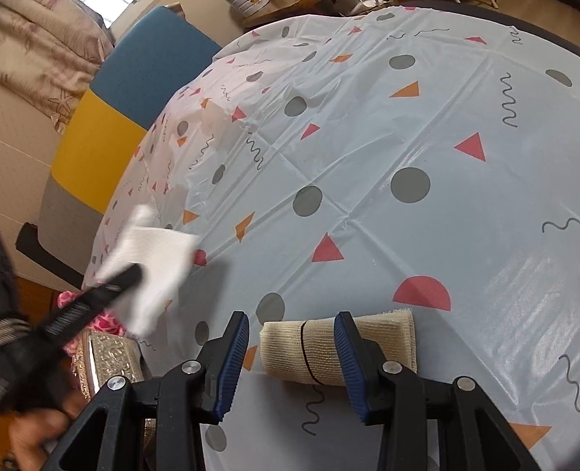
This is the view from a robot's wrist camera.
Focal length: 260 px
Q: Which is farther away in this picture, the spot at pixel (385, 97) or the spot at pixel (109, 80)?
A: The spot at pixel (109, 80) is deeper.
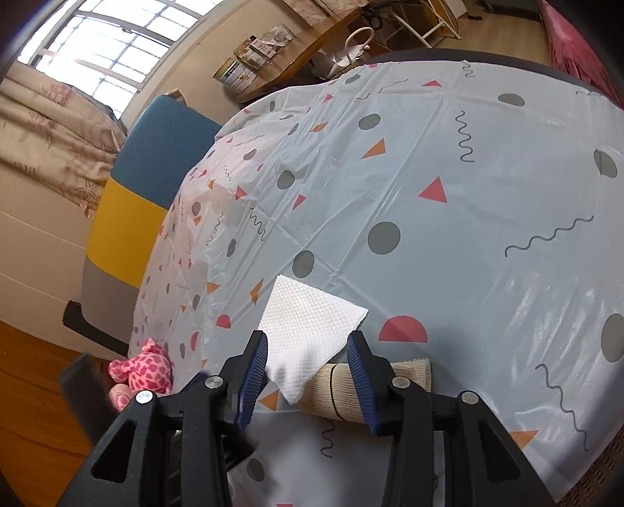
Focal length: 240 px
Q: Which is farther away in this picture, the spot at pixel (290, 300) or the spot at pixel (189, 236)?
A: The spot at pixel (189, 236) is deeper.
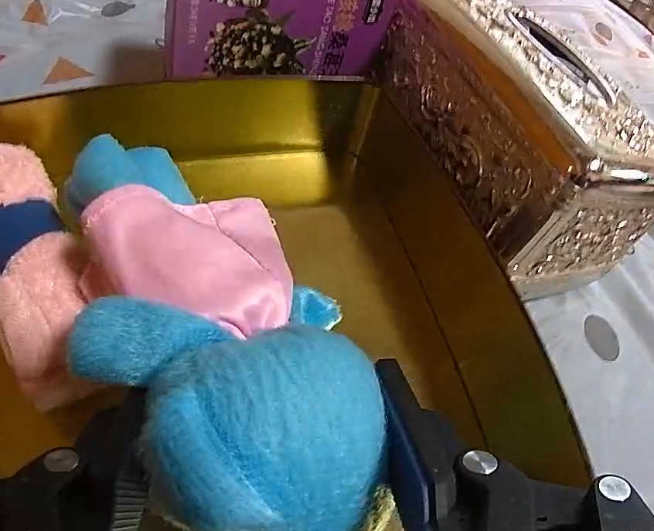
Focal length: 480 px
Q: Which is farther away in this picture, the spot at pixel (136, 269) or the spot at pixel (559, 266)?
A: The spot at pixel (559, 266) is deeper.
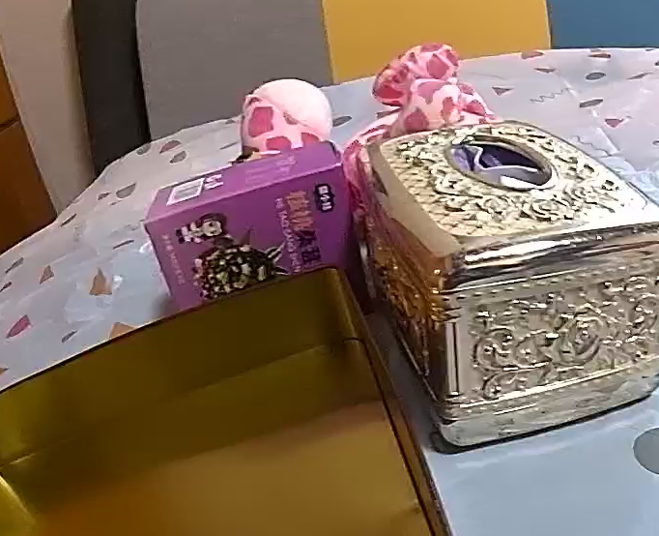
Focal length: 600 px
Q: Which is farther away in this picture, the spot at pixel (18, 259) or the spot at pixel (100, 163)?
A: The spot at pixel (100, 163) is deeper.
